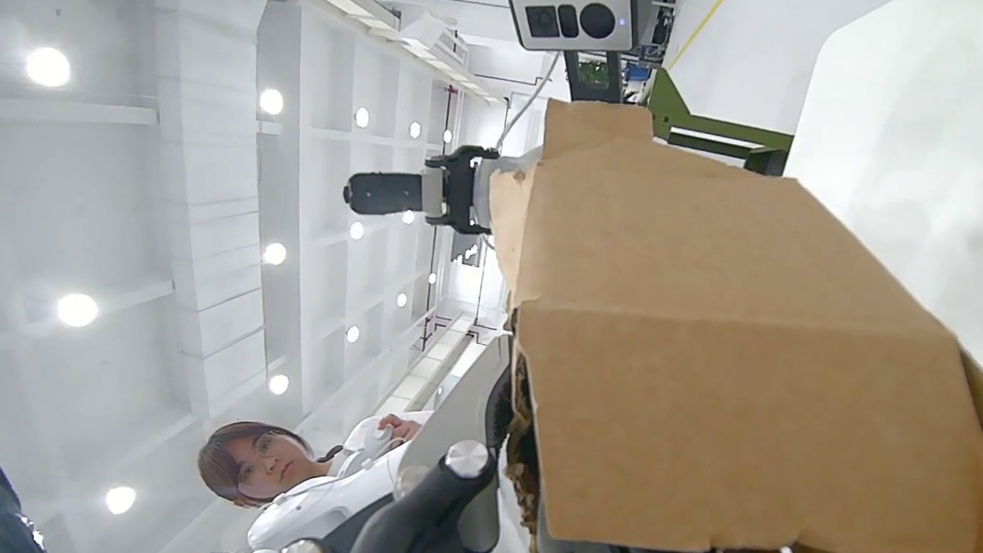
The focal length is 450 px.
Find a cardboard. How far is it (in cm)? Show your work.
Pixel: (736, 381)
Edge pixels: (519, 323), (953, 337)
Apparent size = √((953 − 519)² + (337 − 323)²) = 434 px
Real size ≈ 6.8 cm
Depth = focal length × real size / apparent size = 450 × 6.8 / 434 = 7.1 cm
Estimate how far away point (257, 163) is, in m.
4.262
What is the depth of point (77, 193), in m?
3.096
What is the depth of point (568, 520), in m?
0.064
